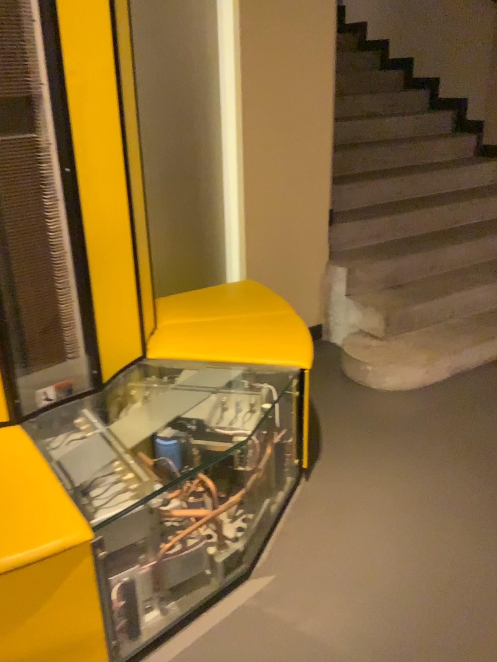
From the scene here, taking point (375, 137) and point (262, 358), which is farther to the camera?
point (375, 137)

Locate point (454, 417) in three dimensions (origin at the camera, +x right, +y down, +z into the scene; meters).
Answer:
(0.91, 0.38, 2.78)

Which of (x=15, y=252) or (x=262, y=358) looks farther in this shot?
(x=262, y=358)

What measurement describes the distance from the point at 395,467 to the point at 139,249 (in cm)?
128

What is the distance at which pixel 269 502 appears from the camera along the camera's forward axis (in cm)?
214

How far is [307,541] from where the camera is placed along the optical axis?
2.08 m

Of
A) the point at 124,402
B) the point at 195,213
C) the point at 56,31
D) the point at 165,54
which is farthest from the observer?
the point at 195,213

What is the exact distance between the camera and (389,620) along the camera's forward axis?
1768 mm

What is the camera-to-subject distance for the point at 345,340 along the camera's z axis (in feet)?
10.5

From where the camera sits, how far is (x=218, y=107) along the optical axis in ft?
9.78

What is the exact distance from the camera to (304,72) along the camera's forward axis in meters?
3.03

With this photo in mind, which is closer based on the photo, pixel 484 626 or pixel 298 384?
pixel 484 626

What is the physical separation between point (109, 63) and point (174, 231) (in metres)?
1.25

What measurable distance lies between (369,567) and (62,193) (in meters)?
1.45

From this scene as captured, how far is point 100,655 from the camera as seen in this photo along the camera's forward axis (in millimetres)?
1527

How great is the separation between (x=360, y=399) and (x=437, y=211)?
1771 millimetres

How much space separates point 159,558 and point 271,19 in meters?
2.37

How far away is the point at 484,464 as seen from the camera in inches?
96.1

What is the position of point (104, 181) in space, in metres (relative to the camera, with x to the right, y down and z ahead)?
(-0.44, -0.46, 1.93)

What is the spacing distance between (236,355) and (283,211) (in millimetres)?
1233

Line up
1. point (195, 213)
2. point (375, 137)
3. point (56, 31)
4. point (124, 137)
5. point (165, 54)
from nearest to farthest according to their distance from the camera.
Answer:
point (56, 31), point (124, 137), point (165, 54), point (195, 213), point (375, 137)

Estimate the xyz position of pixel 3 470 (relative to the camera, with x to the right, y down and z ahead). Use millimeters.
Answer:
(-620, 353, 1590)

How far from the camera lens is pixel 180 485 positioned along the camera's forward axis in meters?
1.86
